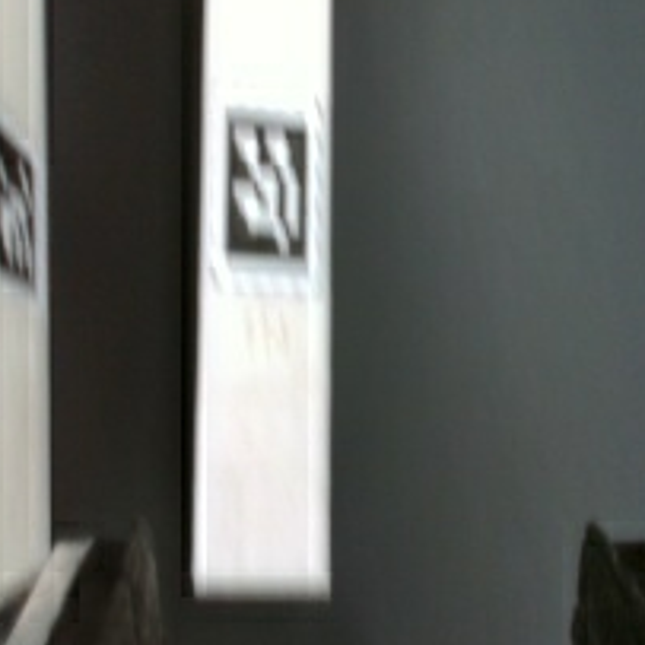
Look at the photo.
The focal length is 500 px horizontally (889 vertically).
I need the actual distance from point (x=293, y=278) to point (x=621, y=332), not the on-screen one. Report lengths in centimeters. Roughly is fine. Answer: Roughly 11 centimeters.
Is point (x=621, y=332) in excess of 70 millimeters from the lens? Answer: Yes
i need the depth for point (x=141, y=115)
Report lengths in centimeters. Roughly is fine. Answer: It's 15 centimeters away.
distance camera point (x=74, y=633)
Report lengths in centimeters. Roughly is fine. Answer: That's 7 centimeters.
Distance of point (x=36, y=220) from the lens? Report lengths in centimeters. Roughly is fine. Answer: Estimated at 14 centimeters.
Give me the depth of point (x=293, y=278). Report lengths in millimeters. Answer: It's 121 millimeters away.
